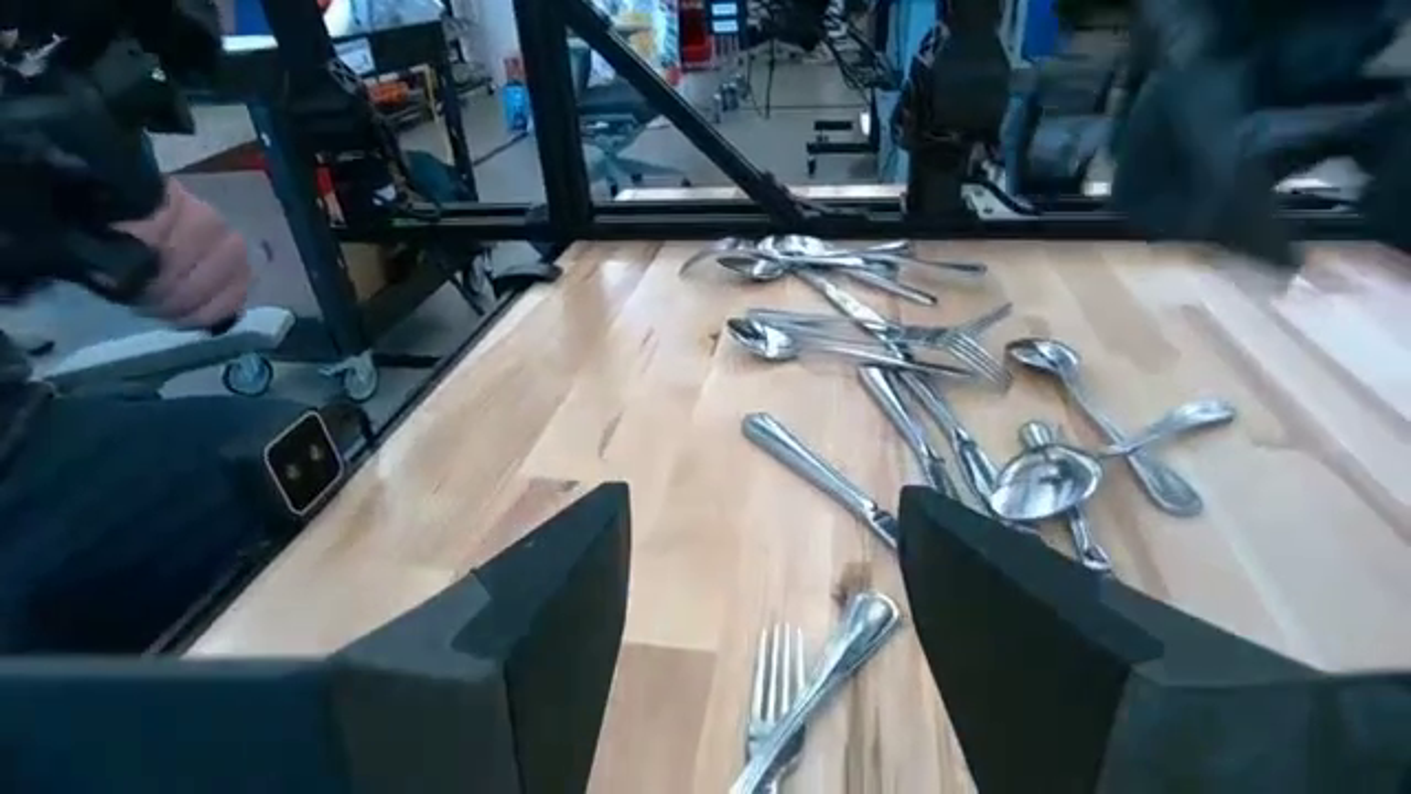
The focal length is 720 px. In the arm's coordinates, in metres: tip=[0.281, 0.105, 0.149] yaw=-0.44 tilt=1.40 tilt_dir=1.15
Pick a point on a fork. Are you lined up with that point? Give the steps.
Fork: pixel (763, 720)
Spot straight below the gripper: below the image
Gap right in the image ≈ -0.004 m
Gap up in the image ≈ 0.077 m
Image right, in the arm's axes = (cos(yaw), sin(yaw)) = (cos(-0.44), sin(-0.44)) = (0.905, -0.426)
Image up, in the arm's axes = (-sin(yaw), cos(yaw)) = (0.426, 0.905)
Move = gap right × image right + gap up × image up = -0.004 × (0.905, -0.426) + 0.077 × (0.426, 0.905) = (0.029, 0.071) m
New position = tip + move = (0.281, 0.105) + (0.029, 0.071) = (0.310, 0.176) m
Distance to move = √(0.029² + 0.071²) = 0.077 m
Lined up (within 0.02 m)? 0.077 ≥ 0.02, so no
